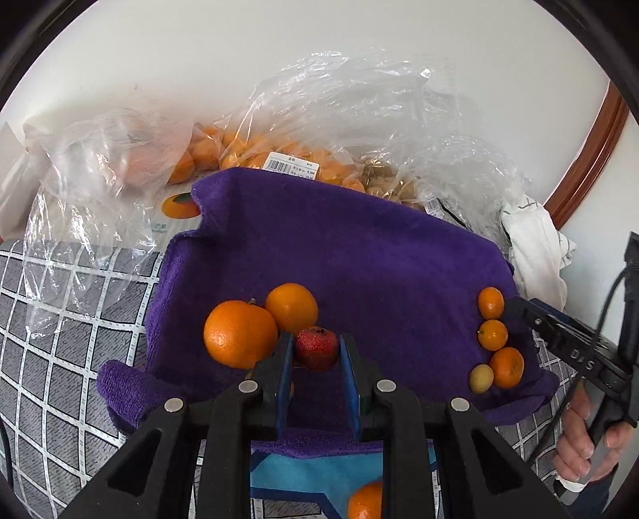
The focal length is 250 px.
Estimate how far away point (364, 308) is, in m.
0.189
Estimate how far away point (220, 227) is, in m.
0.163
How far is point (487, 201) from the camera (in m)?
0.316
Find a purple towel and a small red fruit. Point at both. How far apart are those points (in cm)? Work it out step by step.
Purple towel: pixel (391, 274), depth ~ 21.8 cm
Small red fruit: pixel (316, 345), depth ~ 10.7 cm
Offset across the image ~ 7.7 cm
Depth offset = 21.8 - 10.7 = 11.1 cm
Straight-line distance = sqrt(offset across the image**2 + depth offset**2) = sqrt(7.7**2 + 11.1**2) = 13.5 cm
